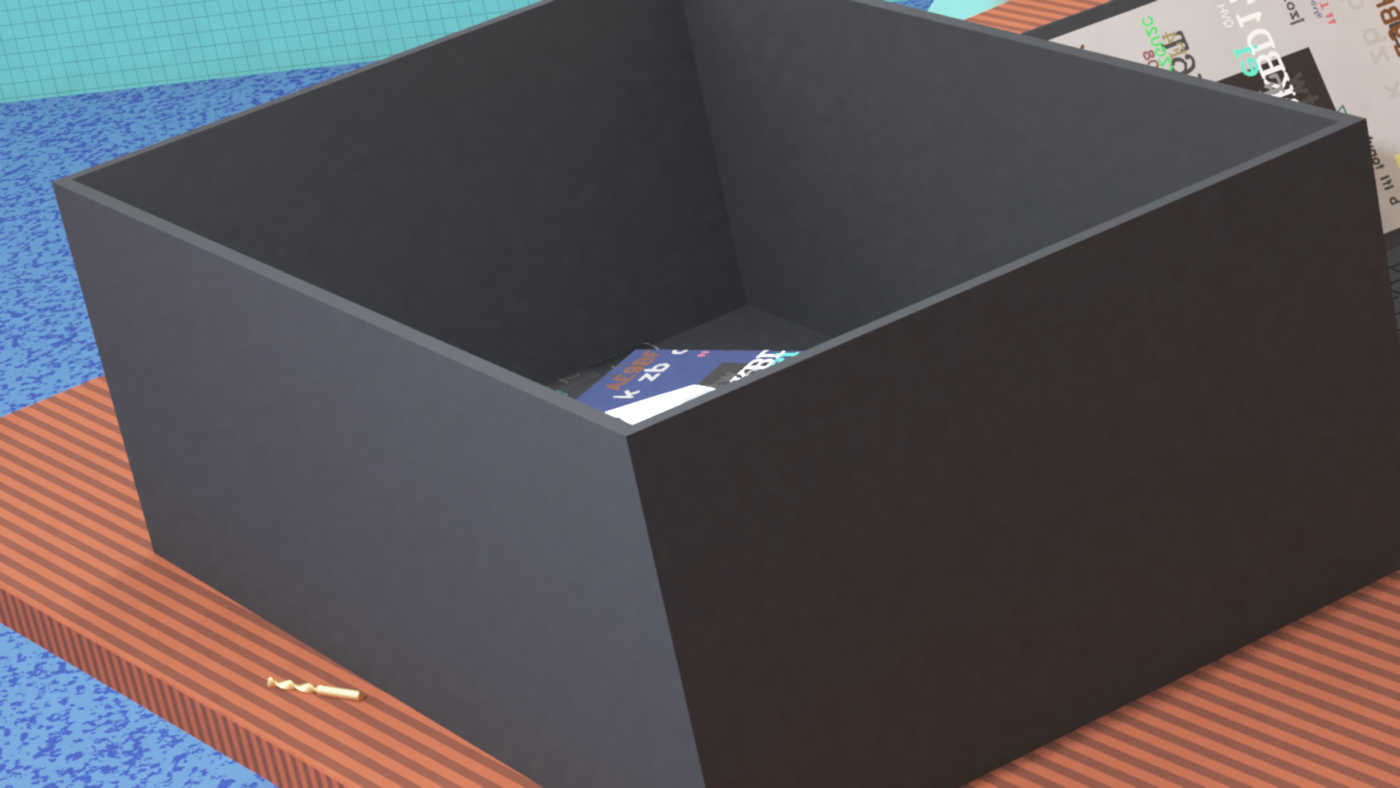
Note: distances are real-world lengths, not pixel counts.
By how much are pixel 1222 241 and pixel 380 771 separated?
1.550 ft

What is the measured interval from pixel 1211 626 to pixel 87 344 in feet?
9.331

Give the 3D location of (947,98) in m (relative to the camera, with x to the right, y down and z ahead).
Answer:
(0.129, -0.154, 2.129)

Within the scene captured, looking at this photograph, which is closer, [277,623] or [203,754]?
[277,623]

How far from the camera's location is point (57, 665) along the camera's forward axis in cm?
373.9

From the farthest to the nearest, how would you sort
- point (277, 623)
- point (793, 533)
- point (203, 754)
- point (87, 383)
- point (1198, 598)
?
1. point (203, 754)
2. point (87, 383)
3. point (277, 623)
4. point (1198, 598)
5. point (793, 533)

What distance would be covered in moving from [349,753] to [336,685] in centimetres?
8.1

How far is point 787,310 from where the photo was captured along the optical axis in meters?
2.365

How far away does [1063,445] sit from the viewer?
1.792 meters

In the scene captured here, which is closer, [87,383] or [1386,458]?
[1386,458]

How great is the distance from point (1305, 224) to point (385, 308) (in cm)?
62.9

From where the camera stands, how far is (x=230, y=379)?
2.041 m

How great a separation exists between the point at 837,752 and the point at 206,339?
459 mm

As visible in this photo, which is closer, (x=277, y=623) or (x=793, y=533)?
(x=793, y=533)

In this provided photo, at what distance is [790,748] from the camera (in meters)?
1.749

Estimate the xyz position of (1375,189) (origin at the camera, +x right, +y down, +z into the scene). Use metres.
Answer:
(0.307, -0.093, 1.855)

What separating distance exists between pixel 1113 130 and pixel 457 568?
40.0cm

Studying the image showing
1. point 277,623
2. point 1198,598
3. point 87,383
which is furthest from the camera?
point 87,383

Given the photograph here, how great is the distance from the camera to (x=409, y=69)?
225.3cm

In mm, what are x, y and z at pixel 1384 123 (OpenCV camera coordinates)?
(381, -151, 2271)

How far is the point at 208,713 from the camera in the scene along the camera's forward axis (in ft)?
6.725

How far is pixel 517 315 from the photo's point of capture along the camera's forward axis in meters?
2.324

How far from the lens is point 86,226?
2142 mm
